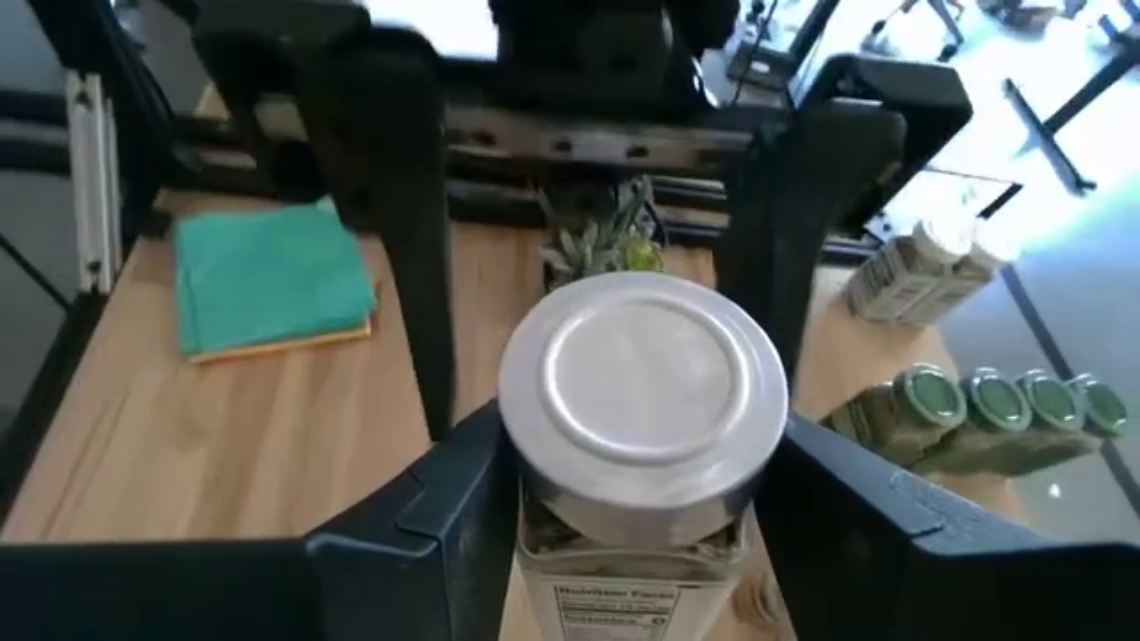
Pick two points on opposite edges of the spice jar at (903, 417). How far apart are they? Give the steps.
True size ≈ 5.1 cm
Endpoints: (875, 385), (929, 447)
Size in pixels = √((929 - 875)² + (447 - 385)²) = 82 px
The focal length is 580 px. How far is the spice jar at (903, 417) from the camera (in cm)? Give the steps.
Depth = focal length × true size / size in pixels = 580 × 5.1 / 82 = 36.1 cm
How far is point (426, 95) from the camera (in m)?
0.118
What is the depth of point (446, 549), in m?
0.061
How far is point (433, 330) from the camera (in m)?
0.116
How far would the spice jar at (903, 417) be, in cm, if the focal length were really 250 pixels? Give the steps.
Depth = focal length × true size / size in pixels = 250 × 5.1 / 82 = 15.5 cm
